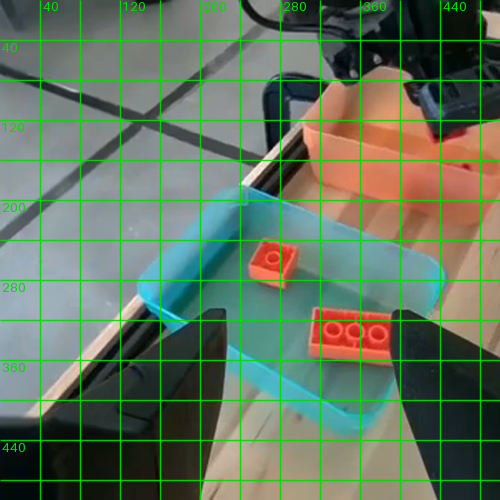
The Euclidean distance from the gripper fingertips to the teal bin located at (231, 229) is 29.2 centimetres.
